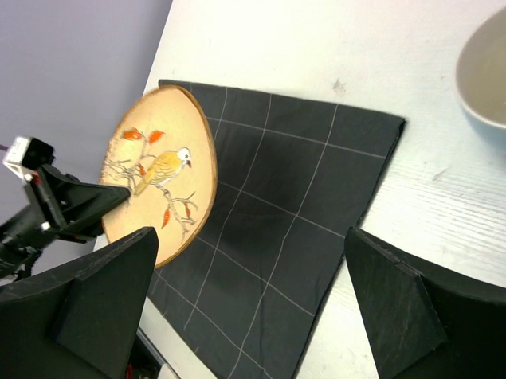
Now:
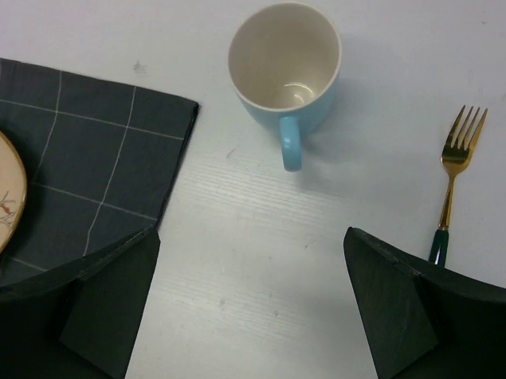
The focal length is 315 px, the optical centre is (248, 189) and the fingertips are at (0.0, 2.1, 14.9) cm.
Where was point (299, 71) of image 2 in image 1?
out of view
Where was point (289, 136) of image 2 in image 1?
out of view
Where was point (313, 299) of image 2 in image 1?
out of view
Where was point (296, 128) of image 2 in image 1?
out of view
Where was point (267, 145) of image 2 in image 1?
[492, 167]
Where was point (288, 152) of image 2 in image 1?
out of view
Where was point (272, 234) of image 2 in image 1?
[492, 278]
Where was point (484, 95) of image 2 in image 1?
out of view
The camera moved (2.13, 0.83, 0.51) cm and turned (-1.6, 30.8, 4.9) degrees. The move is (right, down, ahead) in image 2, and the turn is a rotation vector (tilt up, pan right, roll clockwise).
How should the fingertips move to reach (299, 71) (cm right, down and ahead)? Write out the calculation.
In image 1: out of view, so can't triangulate
Depth by eye ≈ 29.1 cm
Right of the camera = (x - centre x) * depth / focal length = (299 - 248) * 29.1 / 315 = 4.7 cm
Down from the camera = (y - centre y) * depth / focal length = (71 - 189) * 29.1 / 315 = -10.9 cm
From the fingertips = (right, down, depth) - fingertips = (4.7, -10.9, 29.1) - (0.0, 2.1, 14.9) = (4.7, -13.0, 14.2) cm
Is that point where the fingertips would close? no
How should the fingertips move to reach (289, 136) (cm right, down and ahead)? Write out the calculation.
In image 1: out of view, so can't triangulate
Depth by eye ≈ 21.4 cm
Right of the camera = (x - centre x) * depth / focal length = (289 - 248) * 21.4 / 315 = 2.8 cm
Down from the camera = (y - centre y) * depth / focal length = (136 - 189) * 21.4 / 315 = -3.6 cm
From the fingertips = (right, down, depth) - fingertips = (2.8, -3.6, 21.4) - (0.0, 2.1, 14.9) = (2.8, -5.7, 6.5) cm
Is that point where the fingertips would close? no
